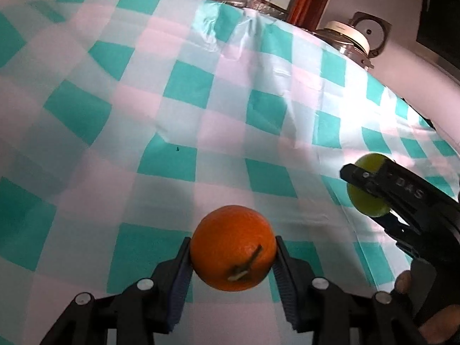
If the robot picked up the green fruit seen at (371, 206), it would carry it to the orange fruit seen at (234, 243) by moving it to the left in the frame.
toward the orange fruit seen at (234, 243), the camera-relative depth direction for the green fruit seen at (371, 206): closer
